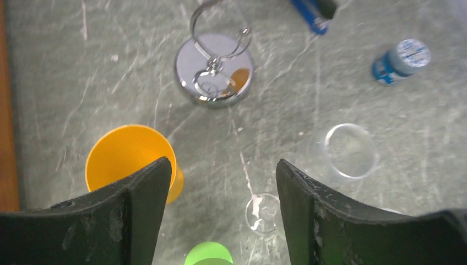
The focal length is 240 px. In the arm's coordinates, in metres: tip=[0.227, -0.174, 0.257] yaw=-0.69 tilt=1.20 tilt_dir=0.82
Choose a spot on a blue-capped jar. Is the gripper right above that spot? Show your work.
Blue-capped jar: at (406, 59)
Spot straight below the gripper: (206, 190)
Offset right in the picture ~ 0.342 m
Offset up in the picture ~ 0.228 m
Picture right, in the arm's axes = (cos(yaw), sin(yaw)) = (cos(-0.69), sin(-0.69)) = (0.771, -0.637)
Picture up, in the arm's axes = (-sin(yaw), cos(yaw)) = (0.637, 0.771)
Move = offset right * picture right + offset up * picture up = 0.342 * (0.771, -0.637) + 0.228 * (0.637, 0.771) = (0.409, -0.042) m
Goal = tip + move = (0.227, -0.174) + (0.409, -0.042) = (0.636, -0.216) m
Distance to move = sqrt(0.409**2 + (-0.042)**2) = 0.411 m
Lined up (within 0.02 m)? 0.411 >= 0.02, so no
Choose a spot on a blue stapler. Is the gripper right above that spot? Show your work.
Blue stapler: at (316, 10)
Spot straight below the gripper: (206, 190)
Offset right in the picture ~ 0.202 m
Offset up in the picture ~ 0.348 m
Picture right, in the arm's axes = (cos(yaw), sin(yaw)) = (cos(-0.69), sin(-0.69)) = (0.771, -0.637)
Picture up, in the arm's axes = (-sin(yaw), cos(yaw)) = (0.637, 0.771)
Move = offset right * picture right + offset up * picture up = 0.202 * (0.771, -0.637) + 0.348 * (0.637, 0.771) = (0.377, 0.140) m
Goal = tip + move = (0.227, -0.174) + (0.377, 0.140) = (0.604, -0.034) m
Distance to move = sqrt(0.377**2 + 0.140**2) = 0.402 m
Lined up (within 0.02 m)? 0.402 >= 0.02, so no
